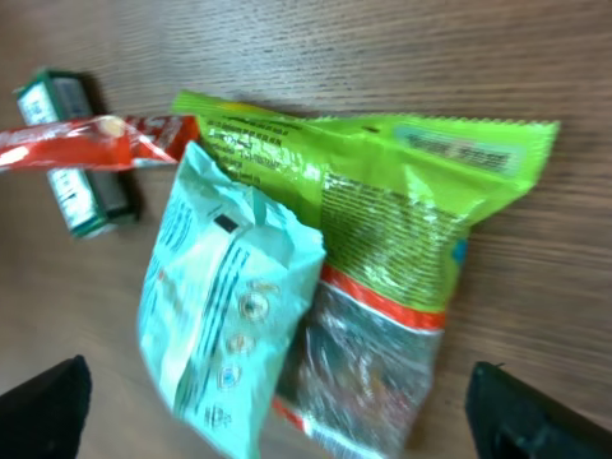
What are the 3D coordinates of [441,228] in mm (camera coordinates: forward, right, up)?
(143, 46, 0)

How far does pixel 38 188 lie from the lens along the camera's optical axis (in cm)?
29.6

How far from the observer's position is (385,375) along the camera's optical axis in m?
0.177

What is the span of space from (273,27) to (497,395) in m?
0.165

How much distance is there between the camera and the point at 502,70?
0.486 ft

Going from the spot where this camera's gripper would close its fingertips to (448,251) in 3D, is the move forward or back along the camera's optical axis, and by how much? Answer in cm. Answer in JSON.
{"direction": "forward", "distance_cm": 5.2}

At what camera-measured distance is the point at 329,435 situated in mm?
187

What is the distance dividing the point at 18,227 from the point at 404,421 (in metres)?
0.326

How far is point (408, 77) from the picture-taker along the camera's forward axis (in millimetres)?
162

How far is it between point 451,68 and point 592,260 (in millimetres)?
84

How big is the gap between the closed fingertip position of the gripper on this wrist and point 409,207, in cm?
8.0

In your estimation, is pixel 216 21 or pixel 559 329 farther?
pixel 216 21

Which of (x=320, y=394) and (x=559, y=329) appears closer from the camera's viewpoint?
(x=559, y=329)

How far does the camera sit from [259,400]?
0.582 feet

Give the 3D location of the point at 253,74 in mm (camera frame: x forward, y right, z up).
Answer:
(192, -25, 72)

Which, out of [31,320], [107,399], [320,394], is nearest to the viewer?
[320,394]

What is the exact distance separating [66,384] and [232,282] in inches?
3.17

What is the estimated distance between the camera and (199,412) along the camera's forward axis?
0.588 feet

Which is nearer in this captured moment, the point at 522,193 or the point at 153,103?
the point at 522,193

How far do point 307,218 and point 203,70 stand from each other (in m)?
0.098

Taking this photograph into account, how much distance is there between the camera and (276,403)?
0.648 feet

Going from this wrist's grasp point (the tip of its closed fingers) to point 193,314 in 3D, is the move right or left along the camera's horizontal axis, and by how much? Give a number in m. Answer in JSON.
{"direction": "left", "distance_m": 0.040}

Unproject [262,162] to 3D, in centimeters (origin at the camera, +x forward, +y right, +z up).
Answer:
(16.9, -1.8, 2.7)

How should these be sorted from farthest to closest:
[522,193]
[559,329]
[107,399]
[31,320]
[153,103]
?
[31,320] > [107,399] > [153,103] > [559,329] > [522,193]

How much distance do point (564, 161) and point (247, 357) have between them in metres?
0.140

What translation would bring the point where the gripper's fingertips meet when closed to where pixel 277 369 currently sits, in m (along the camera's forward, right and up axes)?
(0.085, -0.006, -0.026)

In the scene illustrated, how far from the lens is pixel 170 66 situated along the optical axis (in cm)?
21.2
